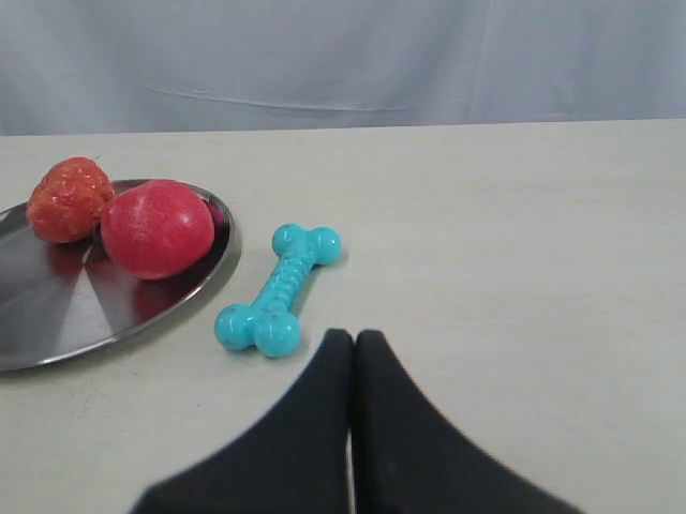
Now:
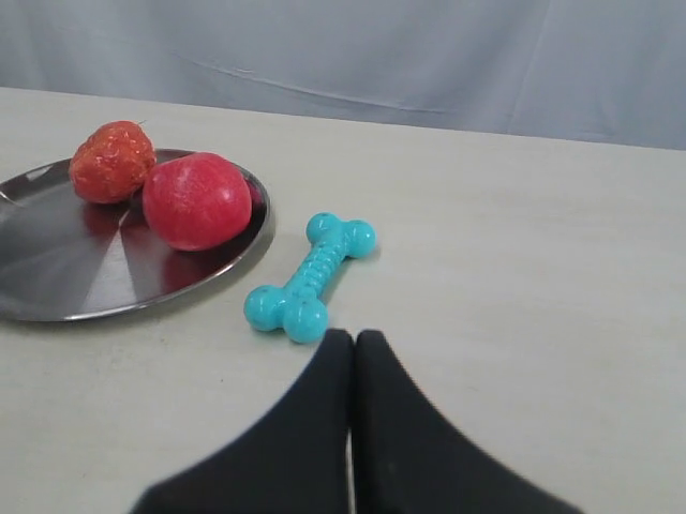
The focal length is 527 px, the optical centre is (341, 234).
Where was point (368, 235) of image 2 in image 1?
[333, 241]
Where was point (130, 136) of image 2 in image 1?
[84, 172]
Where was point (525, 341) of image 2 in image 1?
[496, 325]
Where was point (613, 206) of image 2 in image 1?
[571, 182]
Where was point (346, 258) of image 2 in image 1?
[314, 267]
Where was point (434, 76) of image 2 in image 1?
[390, 75]
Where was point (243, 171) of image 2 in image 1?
[203, 193]
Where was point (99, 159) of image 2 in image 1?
[54, 198]
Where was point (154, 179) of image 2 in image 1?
[110, 212]
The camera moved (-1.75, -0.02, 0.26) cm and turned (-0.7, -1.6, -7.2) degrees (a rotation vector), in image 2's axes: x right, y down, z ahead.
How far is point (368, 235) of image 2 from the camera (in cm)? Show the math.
In image 1: (333, 241)
Lens distortion: small
Corrected for the turn = (333, 241) rotated by (0.7, 1.6, 7.2) degrees = (347, 234)
Shift in x = 347 - 368 = -21 px
Pixels from centre = 347 - 341 = 6 px
Depth = (focal length · move right - pixels from centre · move ahead) / shift = (527 · (-1.75) - 6 · 0.26) / (-21) = (-922.25 - 1.56) / (-21) = -923.81 / (-21) = 44.0 cm
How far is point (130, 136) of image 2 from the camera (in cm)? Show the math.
In image 1: (84, 172)
Lens distortion: small
Corrected for the turn = (84, 172) rotated by (0.7, 1.6, 7.2) degrees = (112, 136)
Shift in x = 112 - 130 = -18 px
Pixels from centre = 112 - 341 = -229 px
Depth = (focal length · move right - pixels from centre · move ahead) / shift = (527 · (-1.75) - (-229) · 0.26) / (-18) = (-922.25 - (-59.54)) / (-18) = -862.71 / (-18) = 47.9 cm
